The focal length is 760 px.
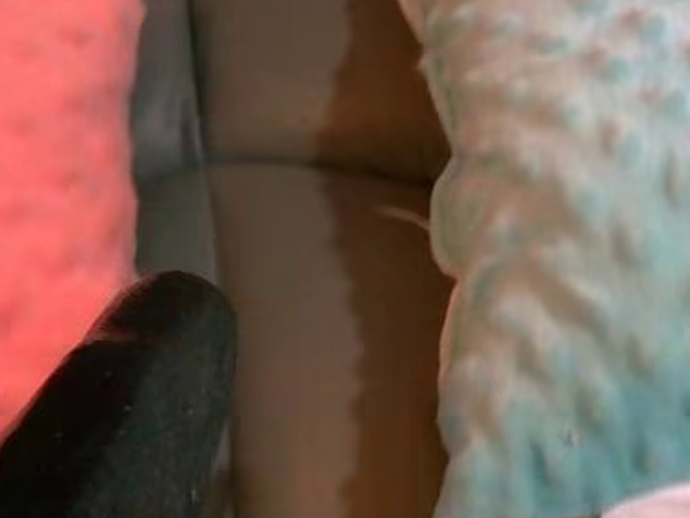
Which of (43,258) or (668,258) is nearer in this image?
(668,258)

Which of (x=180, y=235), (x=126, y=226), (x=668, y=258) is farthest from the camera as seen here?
(x=180, y=235)

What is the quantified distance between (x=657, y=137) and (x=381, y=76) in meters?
0.162

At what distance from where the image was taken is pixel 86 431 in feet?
0.225

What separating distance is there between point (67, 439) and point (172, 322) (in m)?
0.023

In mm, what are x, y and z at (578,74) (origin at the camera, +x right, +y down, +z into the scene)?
(68, -53, 213)

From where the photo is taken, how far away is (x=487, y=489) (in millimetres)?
210

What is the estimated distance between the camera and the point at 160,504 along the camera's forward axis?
0.254 feet

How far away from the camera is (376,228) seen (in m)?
0.312

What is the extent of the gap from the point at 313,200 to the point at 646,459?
17.8cm

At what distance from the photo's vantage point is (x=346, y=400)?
282mm

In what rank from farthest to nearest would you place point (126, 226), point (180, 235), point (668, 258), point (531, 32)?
point (180, 235)
point (126, 226)
point (531, 32)
point (668, 258)

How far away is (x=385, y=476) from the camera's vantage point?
0.269 m

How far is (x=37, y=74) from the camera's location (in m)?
0.257

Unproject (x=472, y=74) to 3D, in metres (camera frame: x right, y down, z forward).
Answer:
(0.041, -0.059, 0.240)

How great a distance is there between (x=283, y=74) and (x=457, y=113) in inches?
4.80

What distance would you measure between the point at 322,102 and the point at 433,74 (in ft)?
0.264

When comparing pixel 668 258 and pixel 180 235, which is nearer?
pixel 668 258

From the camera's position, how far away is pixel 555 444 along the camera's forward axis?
0.651 ft

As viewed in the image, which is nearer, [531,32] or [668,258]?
[668,258]

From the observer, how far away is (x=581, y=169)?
20.2cm

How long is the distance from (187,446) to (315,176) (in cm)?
24.8

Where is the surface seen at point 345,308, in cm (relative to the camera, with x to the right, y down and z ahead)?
(0.1, 2.0, 29.9)
